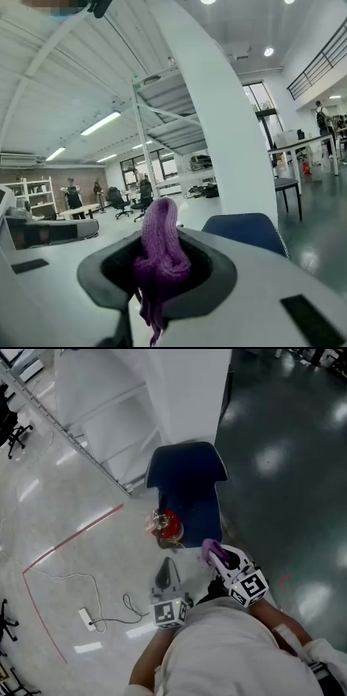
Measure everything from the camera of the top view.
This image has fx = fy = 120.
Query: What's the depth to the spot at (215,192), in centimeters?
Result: 156.0
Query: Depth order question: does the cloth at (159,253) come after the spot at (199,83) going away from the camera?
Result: No.
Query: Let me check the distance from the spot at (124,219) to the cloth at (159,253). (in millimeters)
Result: 3712
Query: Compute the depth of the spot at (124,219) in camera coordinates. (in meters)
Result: 3.267
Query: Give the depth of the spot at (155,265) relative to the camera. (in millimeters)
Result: 75
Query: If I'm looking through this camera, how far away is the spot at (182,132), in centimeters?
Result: 114.3
